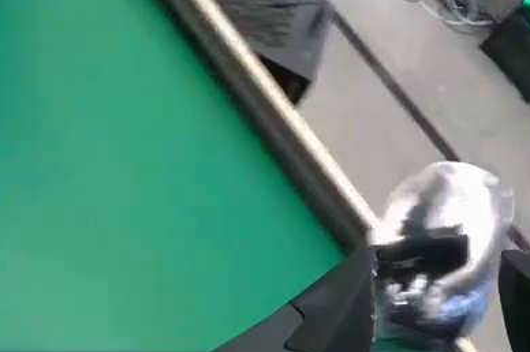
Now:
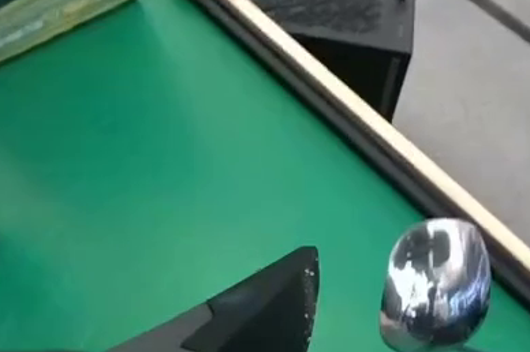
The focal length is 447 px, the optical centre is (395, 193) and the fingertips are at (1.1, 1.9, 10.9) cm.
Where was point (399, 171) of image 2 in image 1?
[304, 164]
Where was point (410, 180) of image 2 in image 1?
[315, 178]
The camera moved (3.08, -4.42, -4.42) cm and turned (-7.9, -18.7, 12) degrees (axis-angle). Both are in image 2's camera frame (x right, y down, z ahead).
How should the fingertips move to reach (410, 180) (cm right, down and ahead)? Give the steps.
Match in image 1: (315, 178)
Lens distortion: small
Without the rotation = (315, 178) rotated by (7.9, 18.7, -12) degrees = (453, 118)
Shift in y = 118 − 180 = -62 px
Pixels from centre = 118 − 193 = -75 px
Depth = (focal length × move down − pixels from centre × move ahead) / shift = (447 × (-4.42) − (-75) × (-4.42)) / (-62) = (-1975.74 − 331.5) / (-62) = -2307.24 / (-62) = 37.2 cm
Right of the camera = (x − centre x) × depth / focal length = (410 − 395) × 37.2 / 447 = 1.2 cm
Down from the camera = (y − centre y) × depth / focal length = (180 − 193) × 37.2 / 447 = -1.1 cm
From the fingertips = (right, down, depth) − fingertips = (1.2, -1.1, 37.2) − (1.1, 1.9, 10.9) = (0.1, -3.0, 26.3) cm
Would closing now pinch that exact spot? no
